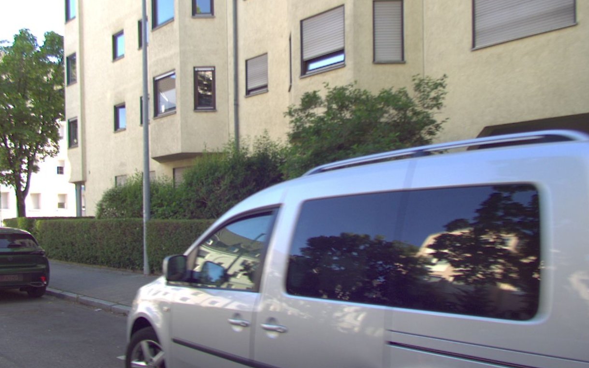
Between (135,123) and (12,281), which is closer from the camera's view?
(12,281)

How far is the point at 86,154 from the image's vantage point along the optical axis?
20062 millimetres

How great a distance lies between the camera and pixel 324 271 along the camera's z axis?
441 cm

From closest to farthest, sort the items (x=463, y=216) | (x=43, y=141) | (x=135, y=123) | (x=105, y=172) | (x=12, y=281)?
(x=463, y=216) < (x=12, y=281) < (x=135, y=123) < (x=105, y=172) < (x=43, y=141)

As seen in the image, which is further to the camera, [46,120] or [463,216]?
[46,120]

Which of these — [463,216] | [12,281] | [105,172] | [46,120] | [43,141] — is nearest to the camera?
[463,216]

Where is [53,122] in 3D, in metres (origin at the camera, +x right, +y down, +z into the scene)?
(-11.89, -2.95, 23.13)

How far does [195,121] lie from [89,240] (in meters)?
4.51

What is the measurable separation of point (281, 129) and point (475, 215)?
11161mm

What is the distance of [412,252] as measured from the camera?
8.35 ft

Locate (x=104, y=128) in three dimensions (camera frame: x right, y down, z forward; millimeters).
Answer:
(-7700, -2208, 19139)

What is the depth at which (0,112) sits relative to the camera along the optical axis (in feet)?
66.4

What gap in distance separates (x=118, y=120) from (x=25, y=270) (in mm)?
10989

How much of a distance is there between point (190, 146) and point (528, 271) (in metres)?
12.9

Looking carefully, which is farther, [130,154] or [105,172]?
[105,172]

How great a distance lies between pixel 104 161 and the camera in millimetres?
19102

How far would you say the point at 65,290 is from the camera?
389 inches

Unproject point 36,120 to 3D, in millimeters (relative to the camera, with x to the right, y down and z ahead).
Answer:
(-11945, -2887, 21619)

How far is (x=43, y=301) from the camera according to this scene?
29.7 ft

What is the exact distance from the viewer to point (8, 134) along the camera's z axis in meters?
20.9

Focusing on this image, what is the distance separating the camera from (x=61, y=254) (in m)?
14.7

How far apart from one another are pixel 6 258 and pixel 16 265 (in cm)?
23

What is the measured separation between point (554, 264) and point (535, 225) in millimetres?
160
